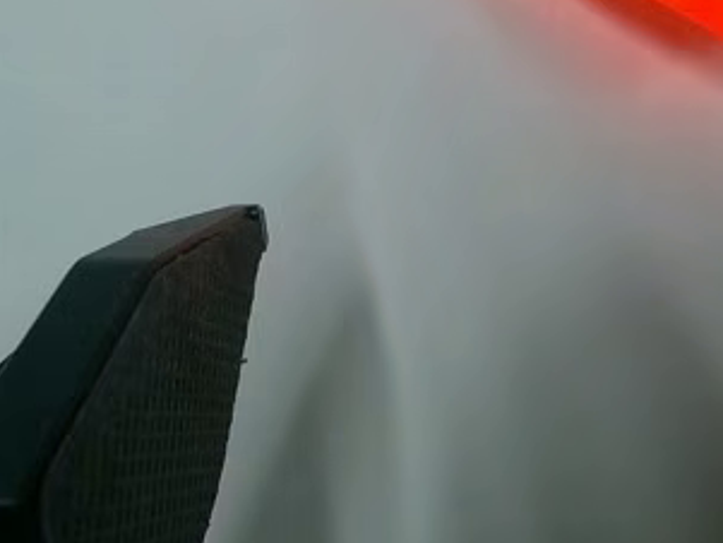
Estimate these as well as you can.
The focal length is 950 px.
Quick one: pixel 428,154 nearer the lens than pixel 524,503? (Y/N)
N

Quick one: pixel 236,344 nearer the lens than pixel 402,364? (Y/N)
Y

Quick one: pixel 344,121 nearer the lens than pixel 649,438? (Y/N)
N

Find the depth of pixel 385,154. Use centimeters.
It's about 15.2 centimetres away.

